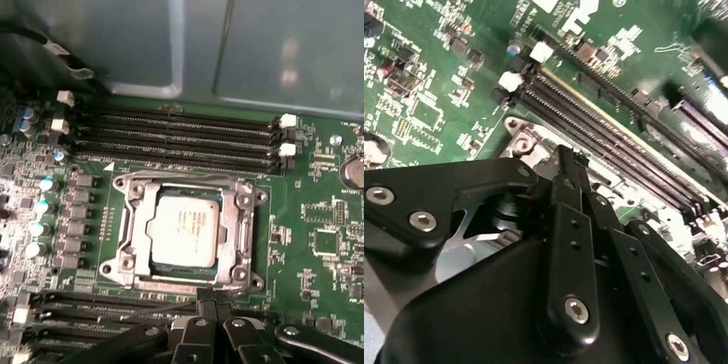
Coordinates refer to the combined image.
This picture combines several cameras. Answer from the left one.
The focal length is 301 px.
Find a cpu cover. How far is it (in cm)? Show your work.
Location: (243, 227)
Endpoints: (119, 228), (252, 238)
Span in the image = sqrt((252 - 119)^2 + (238 - 228)^2) = 133 px
Actual span: about 8.4 cm
Distance = focal length * actual span / span in the image = 301 * 8.4 / 133 = 19.0 cm
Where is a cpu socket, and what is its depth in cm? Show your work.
Location: (185, 231)
Endpoints: (181, 292), (188, 173)
Span in the image = sqrt((188 - 181)^2 + (292 - 173)^2) = 119 px
Actual span: about 7.5 cm
Distance = focal length * actual span / span in the image = 301 * 7.5 / 119 = 19.0 cm
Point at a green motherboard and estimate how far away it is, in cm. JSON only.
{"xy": [318, 250], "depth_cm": 19.6}
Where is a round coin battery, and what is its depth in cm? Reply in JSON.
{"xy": [357, 172], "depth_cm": 20.2}
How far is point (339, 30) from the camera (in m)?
0.14
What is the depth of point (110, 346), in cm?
9.0
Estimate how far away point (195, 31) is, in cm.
14.8
